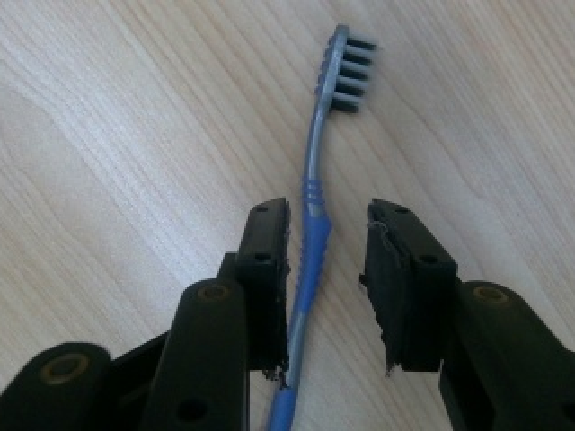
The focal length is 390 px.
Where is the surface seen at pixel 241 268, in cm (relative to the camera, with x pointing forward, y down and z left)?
(7.7, 1.0, 0.9)

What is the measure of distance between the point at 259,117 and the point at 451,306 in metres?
0.102

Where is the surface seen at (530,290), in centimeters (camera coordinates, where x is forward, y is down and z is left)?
(16.2, 3.1, -10.2)

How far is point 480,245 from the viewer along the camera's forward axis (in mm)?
158

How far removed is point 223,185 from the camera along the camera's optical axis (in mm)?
152

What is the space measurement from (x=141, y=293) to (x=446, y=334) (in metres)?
0.121

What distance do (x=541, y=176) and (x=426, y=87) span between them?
0.059 metres

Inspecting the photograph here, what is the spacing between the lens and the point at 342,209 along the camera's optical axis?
15.5 cm

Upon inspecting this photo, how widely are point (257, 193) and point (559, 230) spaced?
124 mm

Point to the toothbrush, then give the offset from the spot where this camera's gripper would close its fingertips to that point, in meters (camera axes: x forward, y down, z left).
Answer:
(315, 243), offset (0.033, 0.004, -0.001)

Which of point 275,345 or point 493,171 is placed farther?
point 493,171

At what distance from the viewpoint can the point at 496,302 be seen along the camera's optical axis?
69 millimetres

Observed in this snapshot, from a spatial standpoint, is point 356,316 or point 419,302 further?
point 356,316

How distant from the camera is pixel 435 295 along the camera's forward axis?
0.247 ft

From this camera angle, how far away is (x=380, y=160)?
0.153 m

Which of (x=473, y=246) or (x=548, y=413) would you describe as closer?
(x=548, y=413)

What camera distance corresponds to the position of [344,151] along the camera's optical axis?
5.98 inches

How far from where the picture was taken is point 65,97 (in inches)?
5.76
